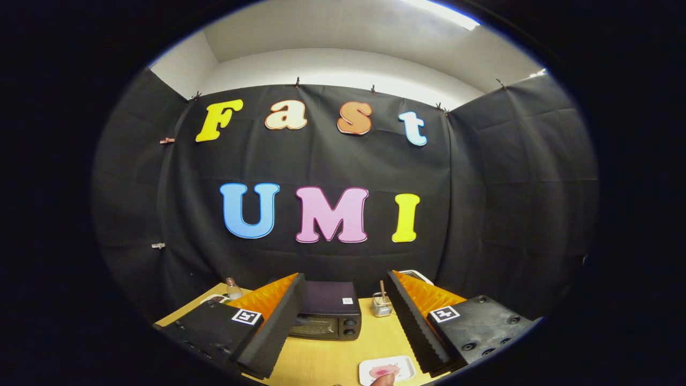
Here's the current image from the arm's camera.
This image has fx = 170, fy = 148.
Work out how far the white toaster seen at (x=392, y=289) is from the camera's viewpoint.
I can't answer that: there isn't a white toaster in the photo.
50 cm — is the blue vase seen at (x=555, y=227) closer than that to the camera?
I don't see any blue vase in this image.
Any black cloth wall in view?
yes
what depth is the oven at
roughly 38.4 cm
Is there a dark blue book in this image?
no
